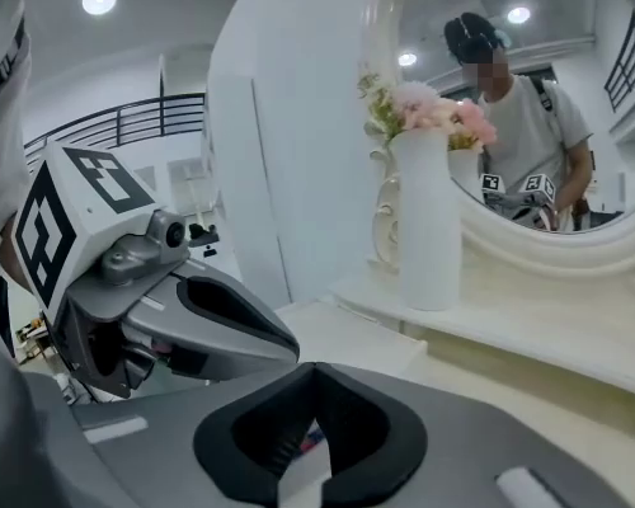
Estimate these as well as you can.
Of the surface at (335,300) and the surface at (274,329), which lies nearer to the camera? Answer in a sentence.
The surface at (274,329) is nearer.
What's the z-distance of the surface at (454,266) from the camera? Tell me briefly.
Looks like 8.9 inches.
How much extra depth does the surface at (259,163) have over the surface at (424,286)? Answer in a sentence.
The surface at (259,163) sits 28.1 inches further back.
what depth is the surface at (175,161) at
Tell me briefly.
Around 96.7 inches.
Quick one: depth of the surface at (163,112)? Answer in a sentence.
The surface at (163,112) sits about 86.7 inches away.
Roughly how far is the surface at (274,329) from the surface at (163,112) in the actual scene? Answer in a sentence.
It comes to 157.0 inches.
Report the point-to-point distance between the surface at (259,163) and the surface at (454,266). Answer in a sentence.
My estimate is 39.8 inches.
